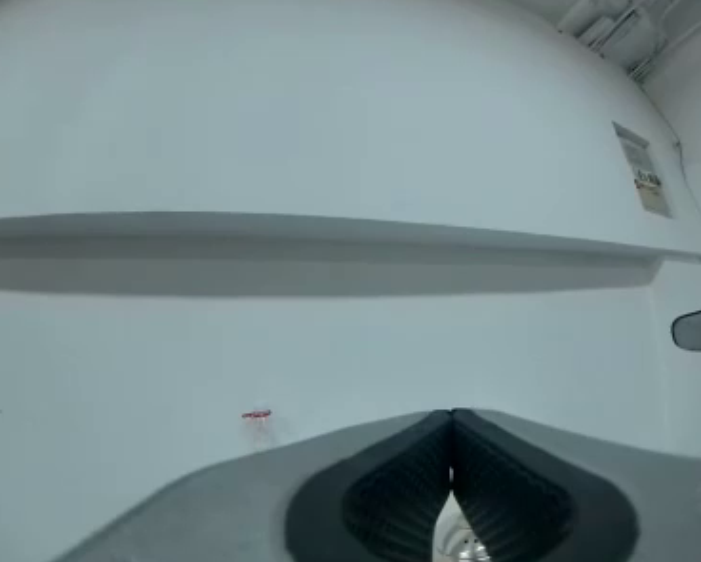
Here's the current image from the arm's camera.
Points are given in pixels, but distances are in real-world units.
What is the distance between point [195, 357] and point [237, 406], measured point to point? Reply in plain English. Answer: Around 0.150 m, point to point.
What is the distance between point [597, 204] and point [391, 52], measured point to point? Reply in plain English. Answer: Around 0.893 m, point to point.
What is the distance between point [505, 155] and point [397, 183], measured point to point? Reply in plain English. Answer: Around 0.384 m, point to point.
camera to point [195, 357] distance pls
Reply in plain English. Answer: It's 0.689 m away.
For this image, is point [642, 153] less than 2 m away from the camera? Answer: Yes.
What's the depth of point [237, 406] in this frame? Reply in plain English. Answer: It's about 0.673 m away.
